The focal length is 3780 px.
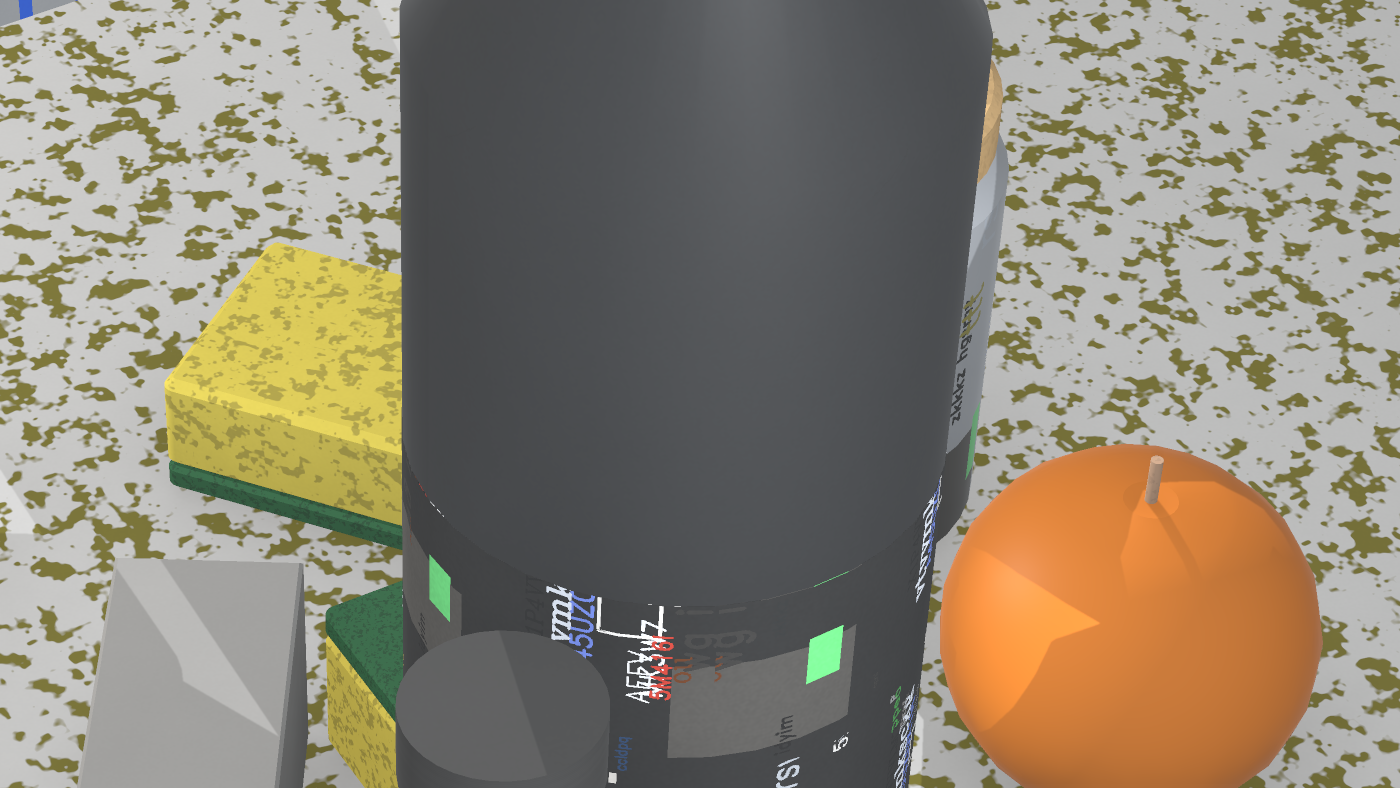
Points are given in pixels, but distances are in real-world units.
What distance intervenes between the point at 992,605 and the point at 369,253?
22.3 cm

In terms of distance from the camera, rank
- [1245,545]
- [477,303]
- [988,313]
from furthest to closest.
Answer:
[988,313] > [1245,545] > [477,303]

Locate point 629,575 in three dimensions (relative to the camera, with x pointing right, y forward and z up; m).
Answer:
(-0.011, 0.573, -0.027)

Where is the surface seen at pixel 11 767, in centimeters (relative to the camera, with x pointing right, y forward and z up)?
(-13.8, 75.8, -7.5)

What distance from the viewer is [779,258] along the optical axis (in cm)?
53.6

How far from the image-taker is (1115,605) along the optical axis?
71.7cm

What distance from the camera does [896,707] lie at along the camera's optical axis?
2.036 feet

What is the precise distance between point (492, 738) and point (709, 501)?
59mm

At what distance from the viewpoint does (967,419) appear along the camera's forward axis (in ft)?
2.624

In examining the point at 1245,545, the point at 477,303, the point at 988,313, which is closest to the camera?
the point at 477,303

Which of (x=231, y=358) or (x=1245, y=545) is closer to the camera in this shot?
(x=1245, y=545)

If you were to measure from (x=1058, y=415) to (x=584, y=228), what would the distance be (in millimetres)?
340

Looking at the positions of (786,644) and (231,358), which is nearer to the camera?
(786,644)

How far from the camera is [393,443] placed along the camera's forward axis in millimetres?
795

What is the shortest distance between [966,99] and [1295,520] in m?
0.310

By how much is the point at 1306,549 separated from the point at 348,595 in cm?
20.9

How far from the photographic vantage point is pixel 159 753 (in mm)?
696

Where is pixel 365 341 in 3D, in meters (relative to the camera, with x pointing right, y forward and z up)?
(-0.072, 0.820, 0.011)

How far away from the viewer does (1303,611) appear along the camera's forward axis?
733 millimetres

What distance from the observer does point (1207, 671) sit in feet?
2.353

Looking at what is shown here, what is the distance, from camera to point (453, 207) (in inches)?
21.60

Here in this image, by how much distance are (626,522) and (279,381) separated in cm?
25.5

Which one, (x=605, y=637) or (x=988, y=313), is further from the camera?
(x=988, y=313)
